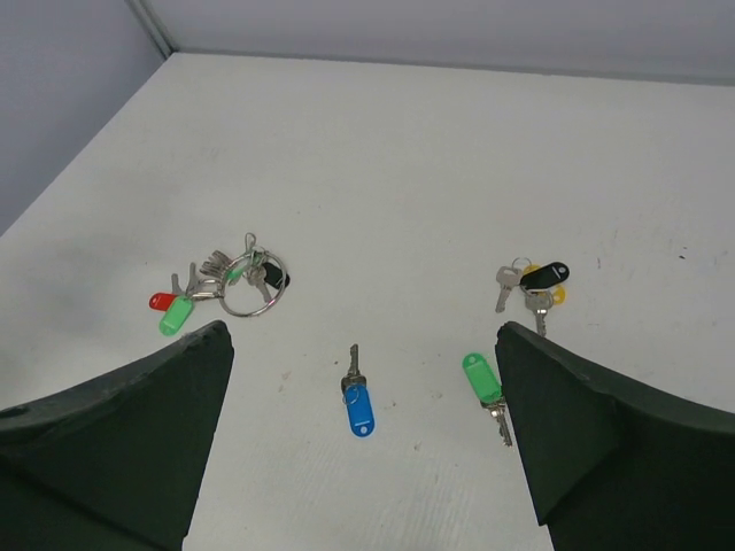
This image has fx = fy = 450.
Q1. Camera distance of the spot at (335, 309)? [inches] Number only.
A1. 18.8

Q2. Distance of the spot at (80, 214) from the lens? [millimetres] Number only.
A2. 662

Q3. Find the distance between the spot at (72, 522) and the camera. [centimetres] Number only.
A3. 7.2

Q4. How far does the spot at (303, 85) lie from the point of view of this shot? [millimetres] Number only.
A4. 711

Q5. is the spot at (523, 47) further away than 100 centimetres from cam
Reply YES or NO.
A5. NO

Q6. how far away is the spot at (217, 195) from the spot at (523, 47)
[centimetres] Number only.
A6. 46.7

